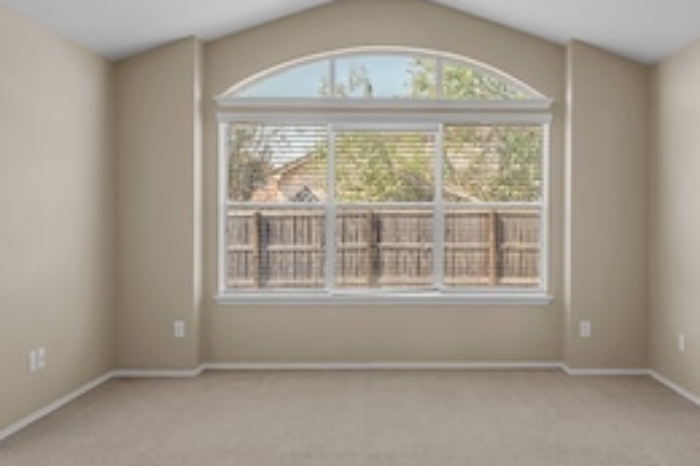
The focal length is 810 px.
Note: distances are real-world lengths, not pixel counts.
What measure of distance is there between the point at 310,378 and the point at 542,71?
9.78 feet

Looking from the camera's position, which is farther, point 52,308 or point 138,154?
point 138,154

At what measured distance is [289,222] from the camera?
654cm

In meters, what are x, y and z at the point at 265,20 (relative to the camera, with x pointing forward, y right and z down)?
(6.25, -0.64, -1.65)

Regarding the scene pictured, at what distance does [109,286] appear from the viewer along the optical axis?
241 inches

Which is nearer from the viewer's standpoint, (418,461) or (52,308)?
(418,461)

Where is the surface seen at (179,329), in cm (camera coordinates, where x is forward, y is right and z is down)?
(620, -127, 73)

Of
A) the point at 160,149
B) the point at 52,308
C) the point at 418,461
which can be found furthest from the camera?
the point at 160,149

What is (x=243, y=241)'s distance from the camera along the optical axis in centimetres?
654

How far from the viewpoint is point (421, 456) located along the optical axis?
4092 millimetres

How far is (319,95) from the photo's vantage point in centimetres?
644

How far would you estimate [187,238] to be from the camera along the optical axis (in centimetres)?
618

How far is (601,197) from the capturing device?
611 centimetres

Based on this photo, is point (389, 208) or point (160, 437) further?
point (389, 208)

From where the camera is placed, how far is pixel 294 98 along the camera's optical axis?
643 centimetres

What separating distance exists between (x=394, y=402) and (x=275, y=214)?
200 cm

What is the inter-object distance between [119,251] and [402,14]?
285cm

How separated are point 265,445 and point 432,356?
2.30 metres

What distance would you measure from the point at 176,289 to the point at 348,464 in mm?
2657

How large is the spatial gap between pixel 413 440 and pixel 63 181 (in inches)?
110

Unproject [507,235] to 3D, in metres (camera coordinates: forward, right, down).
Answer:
(6.44, 1.29, 0.02)

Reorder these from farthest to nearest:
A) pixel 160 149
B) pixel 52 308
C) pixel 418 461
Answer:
1. pixel 160 149
2. pixel 52 308
3. pixel 418 461

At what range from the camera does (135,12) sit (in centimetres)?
525
